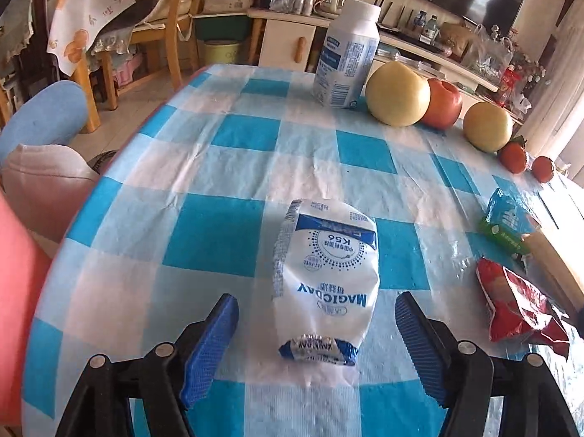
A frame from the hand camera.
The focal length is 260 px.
the white pouch camera range: 11.5 centimetres
width across the white pouch: 5.0 centimetres
the checked tablecloth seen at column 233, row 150 camera distance: 19.4 centimetres
